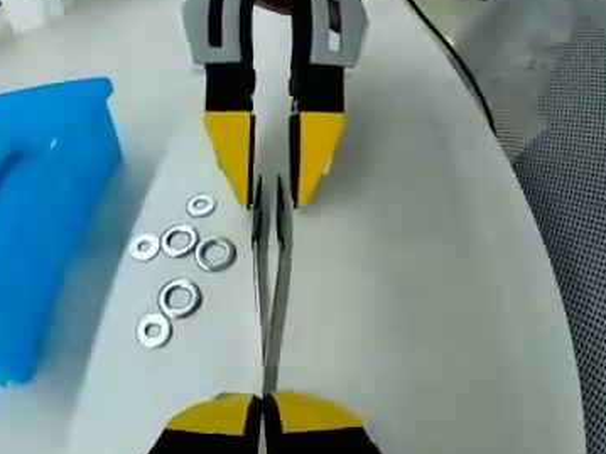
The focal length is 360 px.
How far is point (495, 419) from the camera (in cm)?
11.1
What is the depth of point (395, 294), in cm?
15.1
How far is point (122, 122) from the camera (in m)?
0.239
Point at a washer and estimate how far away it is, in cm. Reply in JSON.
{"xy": [179, 286], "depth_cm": 15.6}
